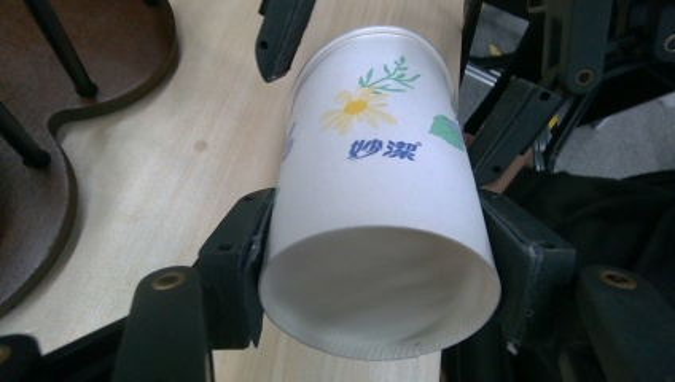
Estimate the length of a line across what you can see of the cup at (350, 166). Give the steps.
True size: about 9.3 cm
Opposite edges: (323, 46), (395, 358)
Size in pixels = sqrt((395 - 323)^2 + (358 - 46)^2) = 320 px
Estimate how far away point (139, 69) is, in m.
0.17
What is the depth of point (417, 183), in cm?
6.5
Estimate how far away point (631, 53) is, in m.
0.10
